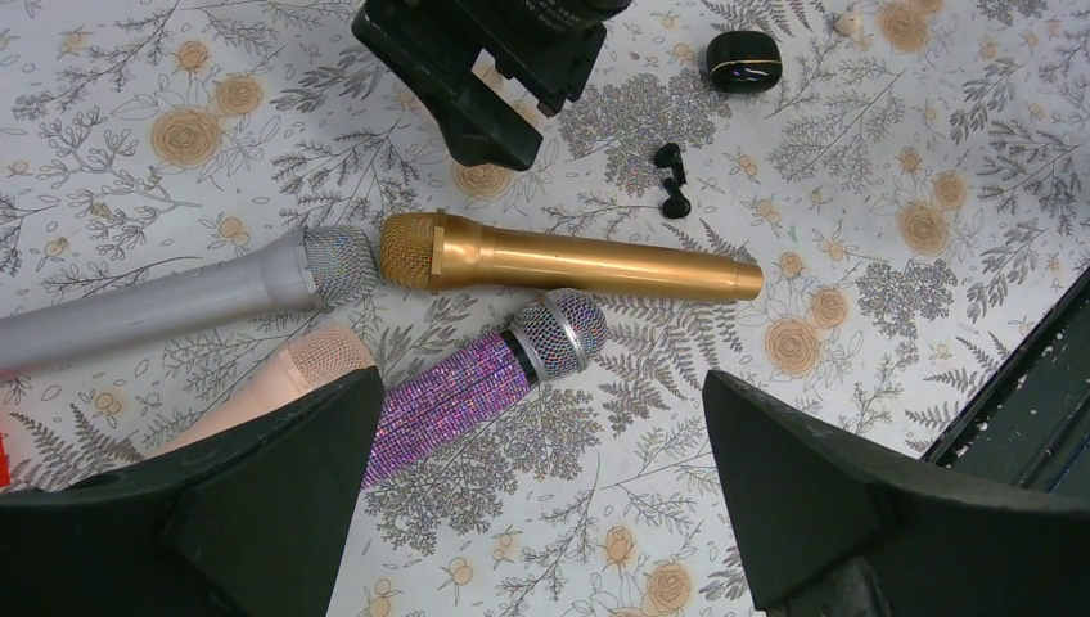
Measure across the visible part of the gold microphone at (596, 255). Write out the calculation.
Real size ≈ 21.3 cm
Edges: (380, 248), (732, 260)
Size in the image = √((732 - 380)² + (260 - 248)²) = 352 px
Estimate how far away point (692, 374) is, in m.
0.36
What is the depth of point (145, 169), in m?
0.33
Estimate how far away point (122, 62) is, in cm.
34.1
